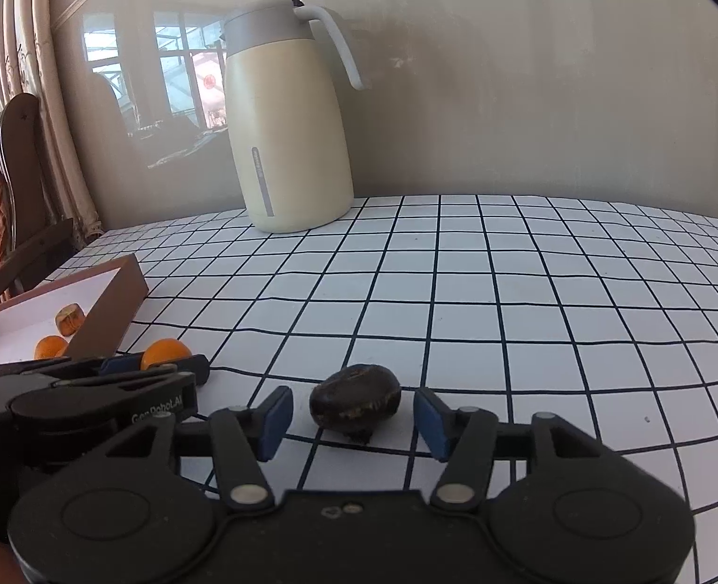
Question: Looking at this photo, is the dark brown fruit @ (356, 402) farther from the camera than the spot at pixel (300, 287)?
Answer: No.

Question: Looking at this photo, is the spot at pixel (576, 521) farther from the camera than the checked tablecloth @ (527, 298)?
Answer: No.

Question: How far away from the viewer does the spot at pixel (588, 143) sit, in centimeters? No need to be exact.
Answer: 35 cm.

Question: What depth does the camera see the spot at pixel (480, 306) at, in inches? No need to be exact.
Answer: 9 in.

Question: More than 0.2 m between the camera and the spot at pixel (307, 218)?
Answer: Yes.

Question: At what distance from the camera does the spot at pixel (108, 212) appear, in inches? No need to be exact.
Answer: 24 in.

